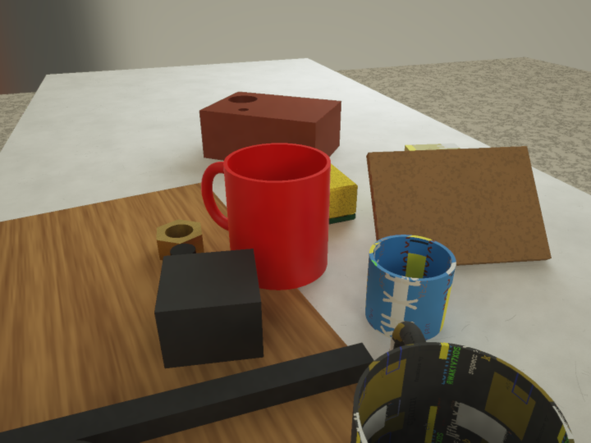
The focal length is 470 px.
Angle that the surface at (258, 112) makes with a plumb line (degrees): 89
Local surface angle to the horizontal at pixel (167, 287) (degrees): 0
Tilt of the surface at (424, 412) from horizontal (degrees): 88
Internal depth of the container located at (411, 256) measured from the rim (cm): 4.8
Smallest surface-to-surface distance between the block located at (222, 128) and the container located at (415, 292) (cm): 24.6
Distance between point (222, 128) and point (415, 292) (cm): 38.4
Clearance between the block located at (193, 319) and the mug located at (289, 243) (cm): 1.3
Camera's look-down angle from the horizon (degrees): 29
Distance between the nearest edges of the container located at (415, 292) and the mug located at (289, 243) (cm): 4.6
